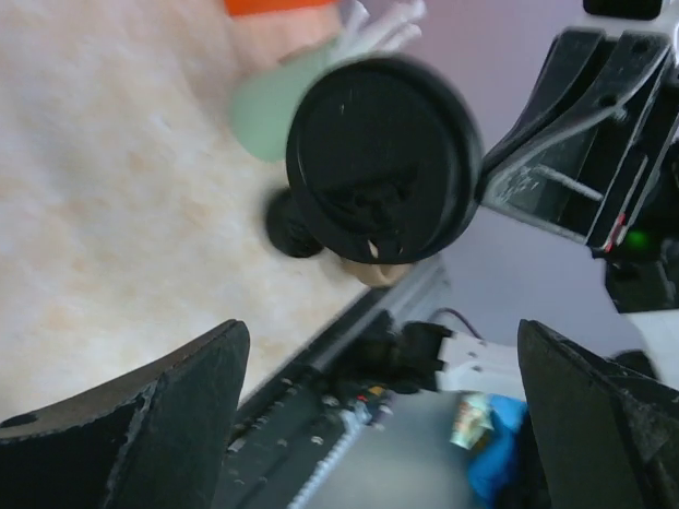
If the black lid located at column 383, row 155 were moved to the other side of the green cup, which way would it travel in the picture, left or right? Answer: left
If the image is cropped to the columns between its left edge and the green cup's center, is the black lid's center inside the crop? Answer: no
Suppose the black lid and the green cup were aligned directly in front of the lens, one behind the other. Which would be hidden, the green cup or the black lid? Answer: the green cup
